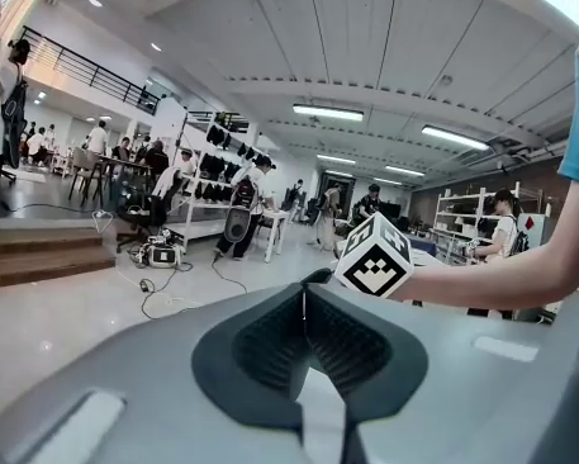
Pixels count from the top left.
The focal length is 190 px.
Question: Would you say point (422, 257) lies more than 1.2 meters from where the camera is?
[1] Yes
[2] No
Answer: [1]

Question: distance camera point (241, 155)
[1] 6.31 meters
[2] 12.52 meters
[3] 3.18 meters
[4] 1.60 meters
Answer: [3]

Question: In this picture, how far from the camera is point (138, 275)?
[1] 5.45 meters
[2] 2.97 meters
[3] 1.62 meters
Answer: [3]

